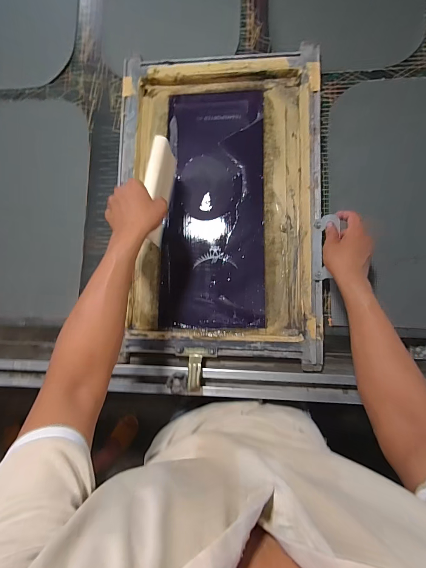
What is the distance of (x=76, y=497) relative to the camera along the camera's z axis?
23.4 centimetres

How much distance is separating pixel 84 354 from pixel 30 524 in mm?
164

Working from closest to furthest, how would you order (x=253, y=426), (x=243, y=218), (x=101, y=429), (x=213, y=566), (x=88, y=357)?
(x=213, y=566)
(x=88, y=357)
(x=253, y=426)
(x=243, y=218)
(x=101, y=429)

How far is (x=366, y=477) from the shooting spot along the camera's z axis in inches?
11.22

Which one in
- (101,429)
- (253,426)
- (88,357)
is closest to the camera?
(88,357)

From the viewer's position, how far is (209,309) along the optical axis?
60.9 centimetres

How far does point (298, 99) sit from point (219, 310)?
47.2cm

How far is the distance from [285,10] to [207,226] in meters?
0.53

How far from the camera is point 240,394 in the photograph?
578 mm

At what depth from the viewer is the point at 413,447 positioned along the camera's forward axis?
0.32 m

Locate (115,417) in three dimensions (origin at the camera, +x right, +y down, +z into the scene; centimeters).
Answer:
(-46.6, 64.2, 140.4)

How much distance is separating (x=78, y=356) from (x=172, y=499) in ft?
0.59

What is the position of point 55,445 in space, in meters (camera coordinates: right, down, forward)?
(-0.137, 0.140, 0.255)

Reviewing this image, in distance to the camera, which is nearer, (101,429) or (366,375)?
(366,375)

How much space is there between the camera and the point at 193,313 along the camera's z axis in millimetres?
613

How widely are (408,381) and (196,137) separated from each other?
59.5cm

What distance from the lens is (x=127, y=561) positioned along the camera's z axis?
7.56 inches

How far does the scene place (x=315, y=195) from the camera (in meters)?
0.59

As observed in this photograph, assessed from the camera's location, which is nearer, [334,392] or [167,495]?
[167,495]

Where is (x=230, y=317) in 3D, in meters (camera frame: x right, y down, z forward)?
(0.035, 0.069, 0.603)

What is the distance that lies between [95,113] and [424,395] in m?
0.82

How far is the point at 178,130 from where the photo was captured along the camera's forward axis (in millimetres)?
652

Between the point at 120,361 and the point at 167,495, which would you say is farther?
the point at 120,361
